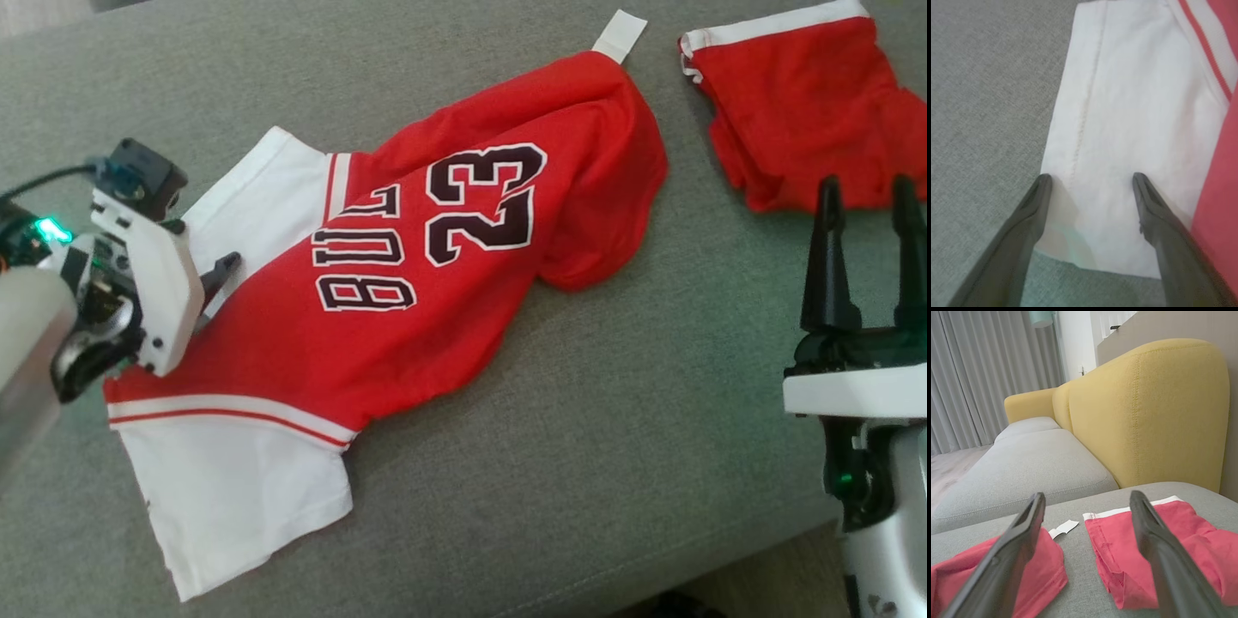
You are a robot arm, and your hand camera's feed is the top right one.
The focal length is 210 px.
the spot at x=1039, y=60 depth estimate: 123 millimetres
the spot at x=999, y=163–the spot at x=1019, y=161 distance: 12 millimetres
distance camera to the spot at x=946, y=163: 117 millimetres
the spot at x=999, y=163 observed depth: 113 millimetres
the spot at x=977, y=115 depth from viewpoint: 121 millimetres
